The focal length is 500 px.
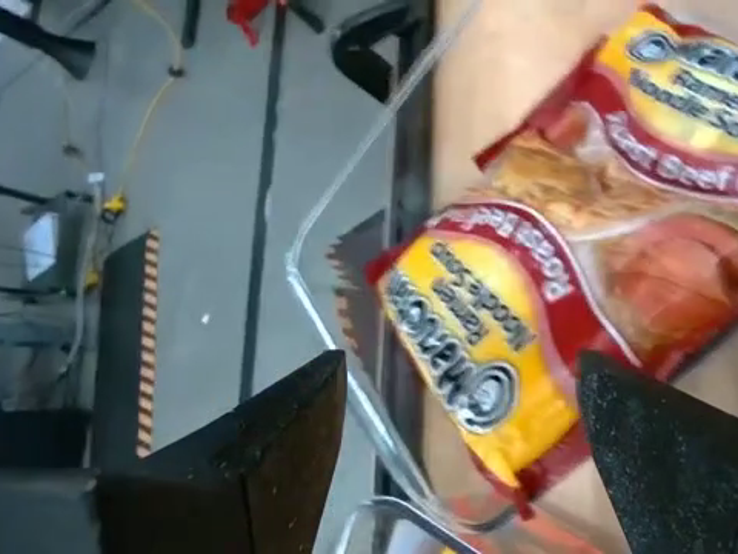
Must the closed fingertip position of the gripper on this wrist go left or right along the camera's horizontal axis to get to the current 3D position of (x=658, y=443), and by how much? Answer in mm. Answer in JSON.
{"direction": "right", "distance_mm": 24}

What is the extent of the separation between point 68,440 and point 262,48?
6.492 feet

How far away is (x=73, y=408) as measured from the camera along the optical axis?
2520 mm

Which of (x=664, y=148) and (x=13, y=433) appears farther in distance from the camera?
(x=13, y=433)

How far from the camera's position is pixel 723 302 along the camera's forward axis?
0.459 feet

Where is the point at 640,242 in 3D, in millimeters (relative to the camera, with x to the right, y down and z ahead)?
(89, -11, 155)

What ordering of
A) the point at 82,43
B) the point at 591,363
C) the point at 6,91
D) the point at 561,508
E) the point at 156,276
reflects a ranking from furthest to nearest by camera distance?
1. the point at 6,91
2. the point at 82,43
3. the point at 156,276
4. the point at 561,508
5. the point at 591,363

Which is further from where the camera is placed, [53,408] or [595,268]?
[53,408]

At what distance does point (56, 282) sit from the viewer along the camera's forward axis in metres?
2.697

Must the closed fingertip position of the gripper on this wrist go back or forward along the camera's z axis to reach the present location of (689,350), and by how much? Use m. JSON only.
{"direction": "forward", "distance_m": 0.036}

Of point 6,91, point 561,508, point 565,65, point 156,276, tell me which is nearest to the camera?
point 561,508

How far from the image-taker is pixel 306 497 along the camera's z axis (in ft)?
0.266

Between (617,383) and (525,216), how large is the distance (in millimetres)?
113

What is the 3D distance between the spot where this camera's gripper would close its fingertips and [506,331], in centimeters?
7.4

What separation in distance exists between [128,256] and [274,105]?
1081 millimetres

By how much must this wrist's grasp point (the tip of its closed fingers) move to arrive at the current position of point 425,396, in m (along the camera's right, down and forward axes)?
(0.014, 0.051, 0.187)

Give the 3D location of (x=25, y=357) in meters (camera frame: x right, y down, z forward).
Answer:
(-1.832, 0.434, 2.815)

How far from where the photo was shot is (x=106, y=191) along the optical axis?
8.996 feet

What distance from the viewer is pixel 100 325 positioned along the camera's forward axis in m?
2.503

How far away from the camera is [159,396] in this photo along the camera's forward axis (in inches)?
81.56

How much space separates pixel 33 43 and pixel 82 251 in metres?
1.400

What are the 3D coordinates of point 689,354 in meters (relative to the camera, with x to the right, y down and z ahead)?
(0.100, 0.024, 0.145)

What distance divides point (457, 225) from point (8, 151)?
4.617m

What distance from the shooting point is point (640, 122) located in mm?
199

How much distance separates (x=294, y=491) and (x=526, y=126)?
21.5 cm

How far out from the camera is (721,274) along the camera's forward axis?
14.0cm

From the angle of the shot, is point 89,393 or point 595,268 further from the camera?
point 89,393
